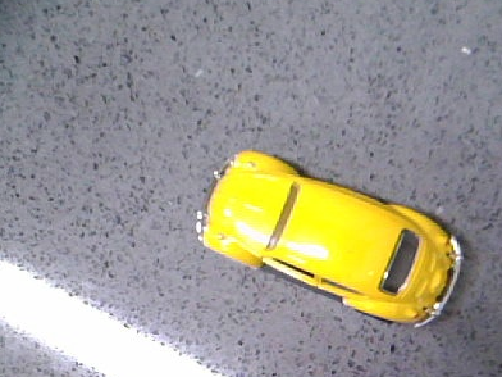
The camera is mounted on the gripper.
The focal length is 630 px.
the yellow beetle grip opening (inches):
1.6
depth at the yellow beetle (inches):
9.6
true length of the yellow beetle (inches):
4.3
